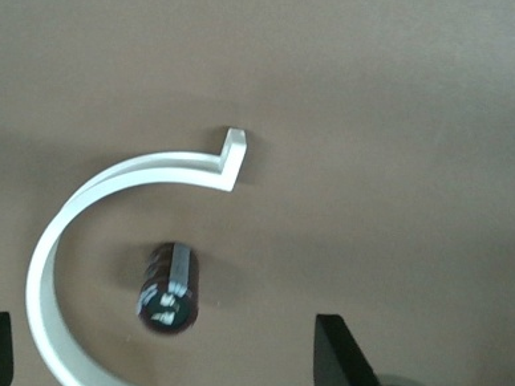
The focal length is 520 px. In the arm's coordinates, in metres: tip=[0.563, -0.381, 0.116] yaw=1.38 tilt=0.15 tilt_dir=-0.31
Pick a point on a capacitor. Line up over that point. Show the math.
Capacitor: at (169, 292)
Going straight down, the gripper lands at: (179, 211)
Gap right in the image ≈ -0.003 m
Gap up in the image ≈ -0.024 m
Image right, in the arm's axes = (cos(yaw), sin(yaw)) = (cos(1.38), sin(1.38)) = (0.190, 0.982)
Image up, in the arm's axes = (-sin(yaw), cos(yaw)) = (-0.982, 0.190)
Move = gap right · image right + gap up · image up = -0.003 · (0.190, 0.982) + (-0.024) · (-0.982, 0.190) = (0.023, -0.008) m
Target = tip + move = (0.563, -0.381) + (0.023, -0.008) = (0.586, -0.389) m
Length of the move = √(0.023² + (-0.008)²) = 0.024 m
Lined up to begin with (within 0.02 m)? 0.024 ≥ 0.02, so no
